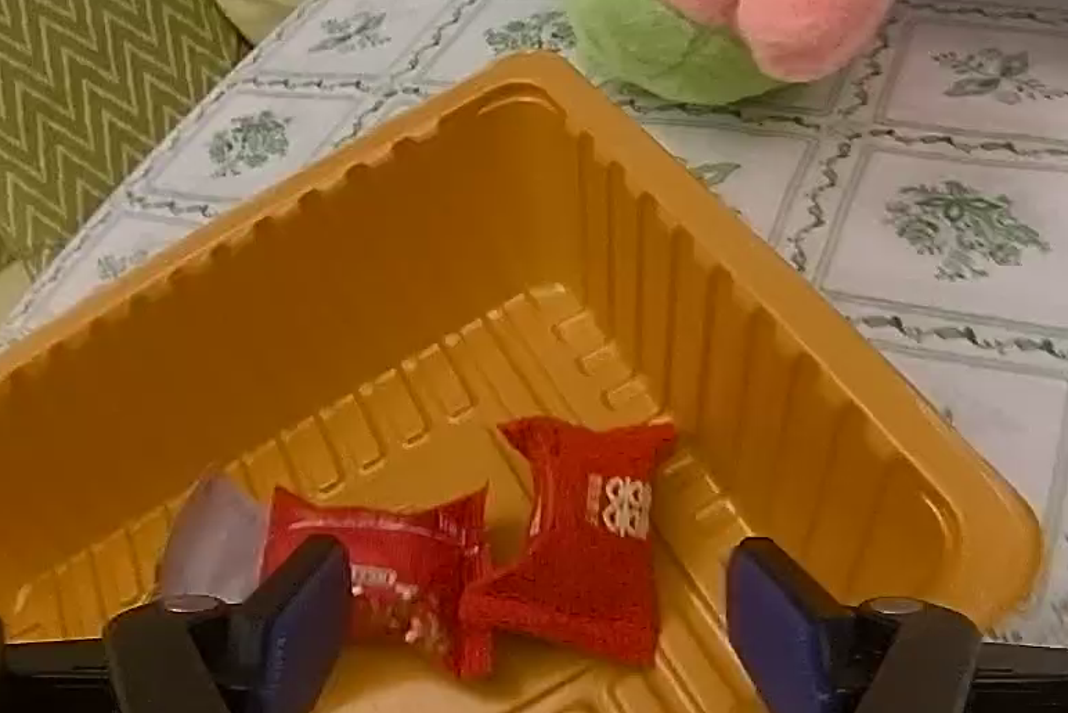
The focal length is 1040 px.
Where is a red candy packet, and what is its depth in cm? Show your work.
Location: (583, 586)
Edges: (558, 643), (576, 425)
Span in the image = √((576 - 558)² + (643 - 425)²) = 219 px
Real span ≈ 5.4 cm
Depth = focal length · real span / span in the image = 1040 · 5.4 / 219 = 25.6 cm
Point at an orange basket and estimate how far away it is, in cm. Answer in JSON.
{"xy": [507, 255], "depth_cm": 32.1}
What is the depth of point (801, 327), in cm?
21.1
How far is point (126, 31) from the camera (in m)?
1.037
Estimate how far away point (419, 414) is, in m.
0.309
